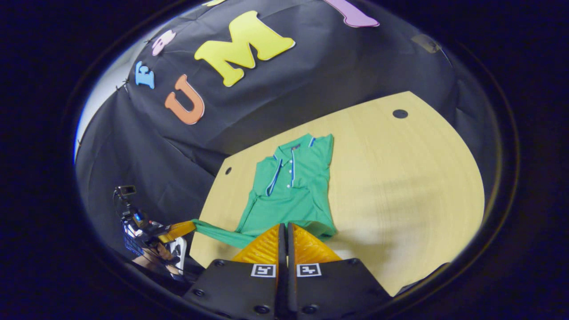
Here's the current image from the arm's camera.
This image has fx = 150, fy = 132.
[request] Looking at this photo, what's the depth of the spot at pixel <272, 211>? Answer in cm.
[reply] 39.7 cm
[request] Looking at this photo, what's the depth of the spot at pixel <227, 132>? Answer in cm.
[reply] 69.4 cm
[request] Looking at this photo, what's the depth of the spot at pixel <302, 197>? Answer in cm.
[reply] 37.4 cm
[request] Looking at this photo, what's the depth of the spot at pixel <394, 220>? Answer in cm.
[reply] 20.1 cm
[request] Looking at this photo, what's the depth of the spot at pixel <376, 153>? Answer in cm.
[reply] 32.4 cm
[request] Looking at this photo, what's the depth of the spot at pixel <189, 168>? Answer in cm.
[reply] 82.5 cm
